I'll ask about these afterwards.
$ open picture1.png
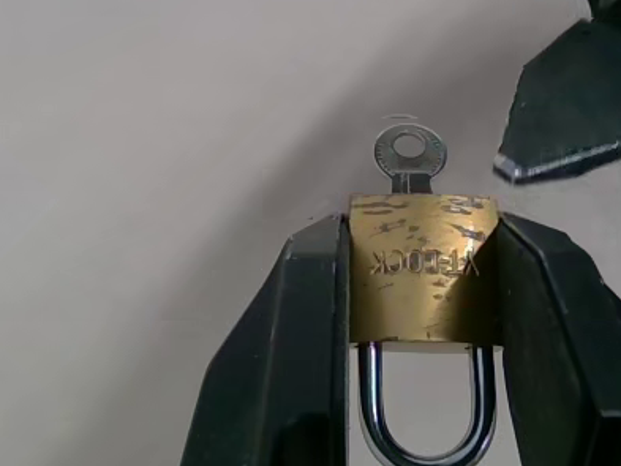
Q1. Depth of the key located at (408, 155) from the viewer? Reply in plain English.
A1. Estimated at 11.8 cm.

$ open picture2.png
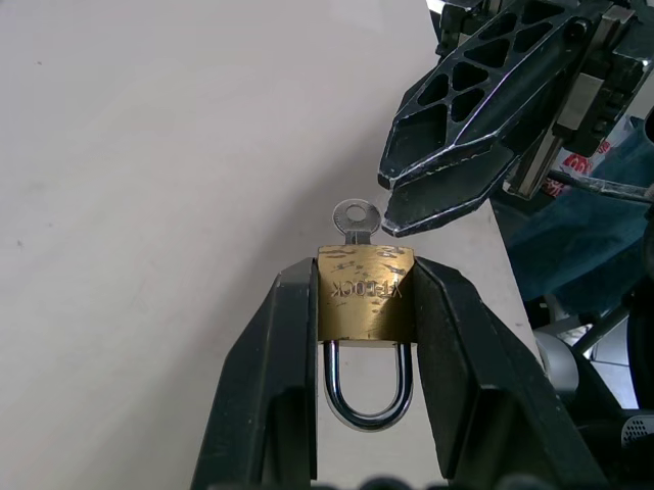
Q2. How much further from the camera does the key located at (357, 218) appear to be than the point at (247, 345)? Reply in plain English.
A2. 3.7 cm.

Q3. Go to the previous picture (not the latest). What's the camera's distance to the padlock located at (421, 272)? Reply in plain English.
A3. Its depth is about 9.5 cm.

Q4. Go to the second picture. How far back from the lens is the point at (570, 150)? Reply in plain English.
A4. Looks like 13.1 cm.

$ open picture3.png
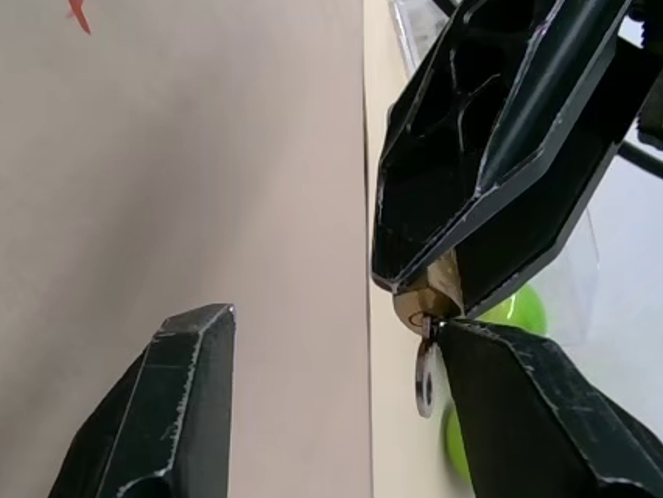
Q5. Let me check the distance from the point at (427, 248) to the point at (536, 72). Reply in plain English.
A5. Estimated: 3.1 cm.

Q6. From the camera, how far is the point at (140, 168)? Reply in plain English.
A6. Roughly 23.7 cm from the viewpoint.

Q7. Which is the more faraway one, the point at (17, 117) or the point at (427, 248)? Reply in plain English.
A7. The point at (17, 117), it's more distant.

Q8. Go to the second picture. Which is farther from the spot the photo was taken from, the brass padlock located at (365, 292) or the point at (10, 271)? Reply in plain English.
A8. The point at (10, 271), by depth.

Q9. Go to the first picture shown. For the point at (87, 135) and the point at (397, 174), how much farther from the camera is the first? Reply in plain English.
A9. The point at (87, 135) sits 14.3 cm further back.

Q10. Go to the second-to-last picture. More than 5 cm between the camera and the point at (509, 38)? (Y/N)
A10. Y

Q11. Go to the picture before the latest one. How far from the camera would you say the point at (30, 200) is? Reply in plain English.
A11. I'd say 22.0 cm.

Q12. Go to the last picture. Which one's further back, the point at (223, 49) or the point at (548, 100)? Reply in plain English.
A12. The point at (223, 49) is further away.

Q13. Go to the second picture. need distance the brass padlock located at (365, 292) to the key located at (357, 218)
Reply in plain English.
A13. They're about 2.2 cm apart.

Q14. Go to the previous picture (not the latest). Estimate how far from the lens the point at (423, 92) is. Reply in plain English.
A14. 10.4 cm, roughly.

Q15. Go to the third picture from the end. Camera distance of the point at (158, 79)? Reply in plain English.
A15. Estimated at 27.8 cm.

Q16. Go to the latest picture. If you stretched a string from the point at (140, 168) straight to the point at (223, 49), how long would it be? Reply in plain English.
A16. That's roughly 9.8 cm.

